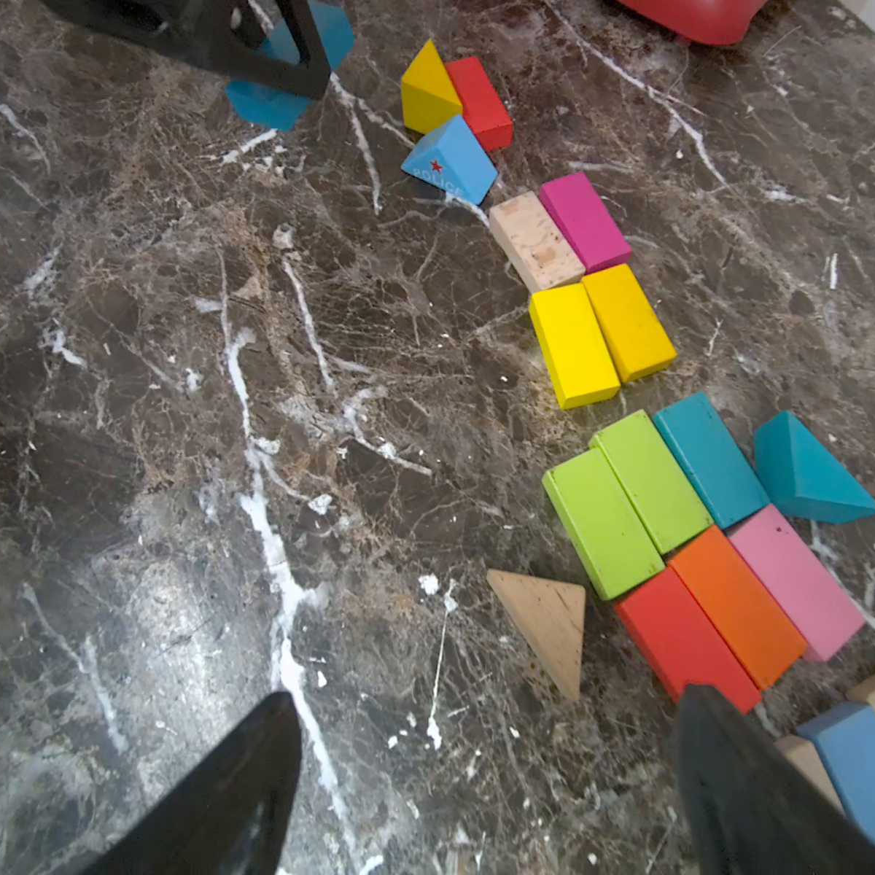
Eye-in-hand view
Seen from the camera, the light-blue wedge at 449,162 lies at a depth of 29 centimeters.
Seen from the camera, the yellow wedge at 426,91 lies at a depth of 29 centimeters.
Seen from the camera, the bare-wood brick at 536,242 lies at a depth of 28 centimeters.
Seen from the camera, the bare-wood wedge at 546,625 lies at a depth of 19 centimeters.
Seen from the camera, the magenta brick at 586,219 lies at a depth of 28 centimeters.
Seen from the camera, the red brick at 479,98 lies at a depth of 31 centimeters.
